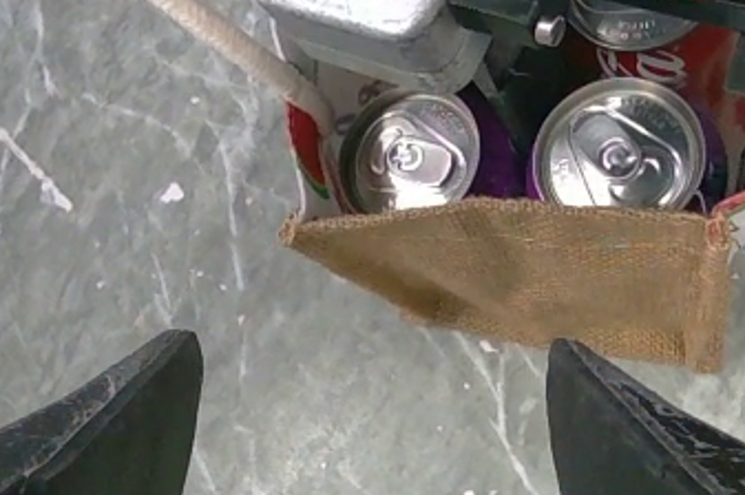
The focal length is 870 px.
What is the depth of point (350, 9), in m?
0.161
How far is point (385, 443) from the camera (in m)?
0.403
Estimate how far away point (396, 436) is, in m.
0.402
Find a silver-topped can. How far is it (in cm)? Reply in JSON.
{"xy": [620, 142], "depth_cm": 26.8}
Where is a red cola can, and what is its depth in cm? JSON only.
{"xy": [620, 40], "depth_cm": 28.5}
